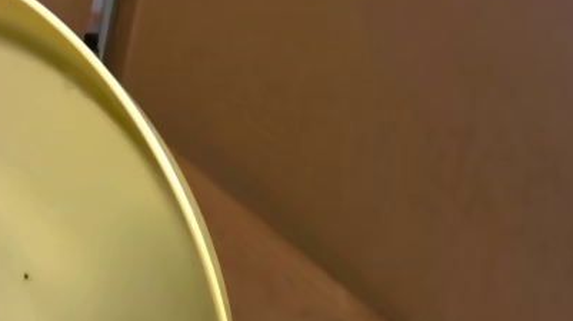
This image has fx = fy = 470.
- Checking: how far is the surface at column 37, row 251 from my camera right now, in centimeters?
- Estimated at 11.3 cm.
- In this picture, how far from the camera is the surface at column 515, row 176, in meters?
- Maybe 0.367 m.
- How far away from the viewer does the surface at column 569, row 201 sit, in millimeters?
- Roughly 351 mm.
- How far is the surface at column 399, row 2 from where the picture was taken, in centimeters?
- 39.0 cm or so.
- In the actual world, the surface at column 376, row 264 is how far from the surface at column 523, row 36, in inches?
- They're about 8.8 in apart.
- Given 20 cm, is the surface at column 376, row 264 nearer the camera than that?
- No
